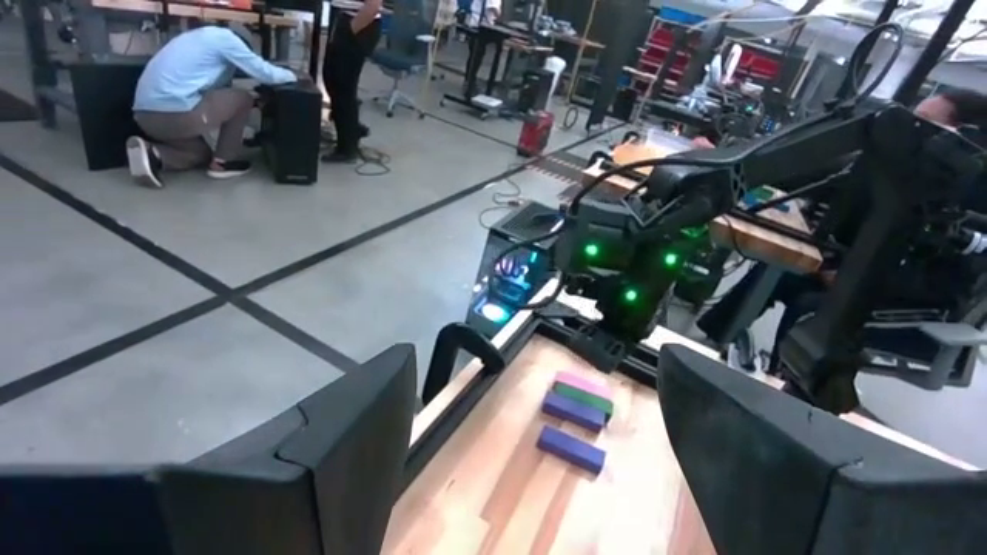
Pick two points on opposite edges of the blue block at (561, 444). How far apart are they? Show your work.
Real span ≈ 7.3 cm
Opposite edges: (540, 435), (601, 463)
Span in the image = √((601 − 540)² + (463 − 435)²) = 67 px
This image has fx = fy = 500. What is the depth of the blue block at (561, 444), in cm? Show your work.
Depth = focal length × real span ÷ span in the image = 500 × 7.3 ÷ 67 = 54.5 cm
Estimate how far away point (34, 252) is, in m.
1.90
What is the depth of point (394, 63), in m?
4.66
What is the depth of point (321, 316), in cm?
200.2
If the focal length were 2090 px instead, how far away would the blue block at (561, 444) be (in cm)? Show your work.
Depth = focal length × real span ÷ span in the image = 2090 × 7.3 ÷ 67 = 227.7 cm
